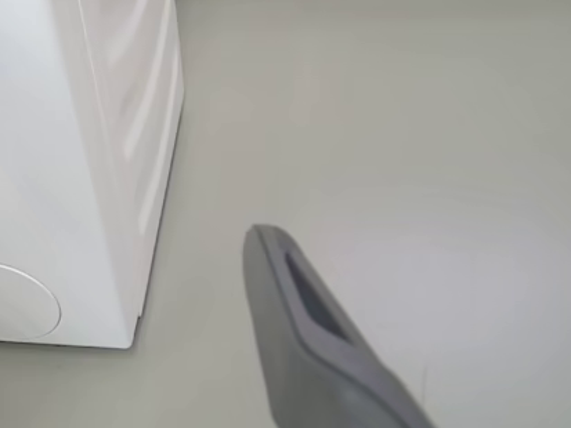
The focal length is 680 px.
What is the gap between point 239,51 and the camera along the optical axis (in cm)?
98.9

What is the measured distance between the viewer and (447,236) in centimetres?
72.0

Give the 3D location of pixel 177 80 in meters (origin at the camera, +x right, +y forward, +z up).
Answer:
(-0.127, 0.832, 0.162)

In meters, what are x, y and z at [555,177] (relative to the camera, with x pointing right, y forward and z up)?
(0.260, 0.780, 0.040)

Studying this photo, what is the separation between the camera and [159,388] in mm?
589

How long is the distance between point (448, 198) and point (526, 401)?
226 mm

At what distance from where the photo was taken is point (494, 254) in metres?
0.705

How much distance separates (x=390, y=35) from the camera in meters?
1.007

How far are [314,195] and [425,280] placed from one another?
147mm

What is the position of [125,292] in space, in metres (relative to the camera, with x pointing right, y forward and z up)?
(-0.126, 0.549, -0.064)

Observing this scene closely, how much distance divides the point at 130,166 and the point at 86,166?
0.120 m

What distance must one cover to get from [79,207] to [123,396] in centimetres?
19.3

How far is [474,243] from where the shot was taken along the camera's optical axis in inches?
28.15

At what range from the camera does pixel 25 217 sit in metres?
0.475

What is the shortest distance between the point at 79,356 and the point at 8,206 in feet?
0.634

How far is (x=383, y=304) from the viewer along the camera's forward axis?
2.167 ft

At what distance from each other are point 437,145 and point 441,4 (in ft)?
1.094

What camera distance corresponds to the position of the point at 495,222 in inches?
28.93
